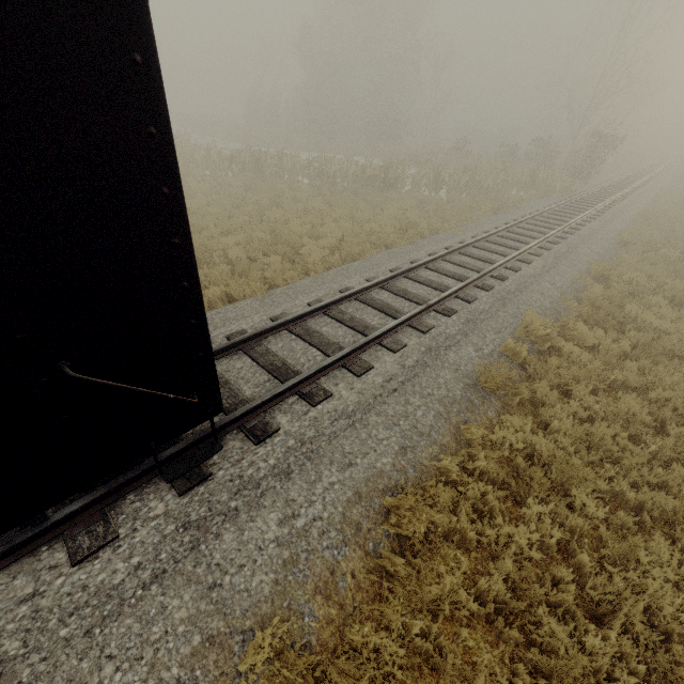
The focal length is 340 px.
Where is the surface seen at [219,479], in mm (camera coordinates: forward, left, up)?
(4133, 1479, -1660)

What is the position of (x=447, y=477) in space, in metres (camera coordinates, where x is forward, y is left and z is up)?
(4.85, -1.49, -1.92)

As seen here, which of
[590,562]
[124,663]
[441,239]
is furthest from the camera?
[441,239]

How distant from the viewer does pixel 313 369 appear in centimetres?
560

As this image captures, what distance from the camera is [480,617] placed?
3652 millimetres

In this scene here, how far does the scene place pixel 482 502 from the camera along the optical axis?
15.6 ft

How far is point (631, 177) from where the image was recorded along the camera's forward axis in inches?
1228

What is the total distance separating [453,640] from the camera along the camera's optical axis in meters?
3.55

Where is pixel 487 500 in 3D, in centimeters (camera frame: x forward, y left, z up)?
(469, -200, -218)

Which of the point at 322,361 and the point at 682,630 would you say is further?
the point at 322,361

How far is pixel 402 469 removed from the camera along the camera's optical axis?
4.69 metres

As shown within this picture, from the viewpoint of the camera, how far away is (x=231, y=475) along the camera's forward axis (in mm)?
4203

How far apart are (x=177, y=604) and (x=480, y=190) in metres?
23.7

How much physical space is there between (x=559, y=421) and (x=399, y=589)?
409 cm

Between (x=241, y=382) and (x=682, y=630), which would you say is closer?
(x=682, y=630)

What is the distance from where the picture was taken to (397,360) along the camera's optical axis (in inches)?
250

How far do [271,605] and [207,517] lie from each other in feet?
3.70

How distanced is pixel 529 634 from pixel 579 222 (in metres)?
17.4

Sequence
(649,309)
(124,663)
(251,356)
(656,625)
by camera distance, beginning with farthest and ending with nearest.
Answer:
(649,309) → (251,356) → (656,625) → (124,663)

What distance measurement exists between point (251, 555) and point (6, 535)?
84.2 inches

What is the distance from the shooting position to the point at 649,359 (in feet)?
23.8

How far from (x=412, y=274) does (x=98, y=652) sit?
8990 millimetres

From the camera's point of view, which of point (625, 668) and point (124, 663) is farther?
point (625, 668)
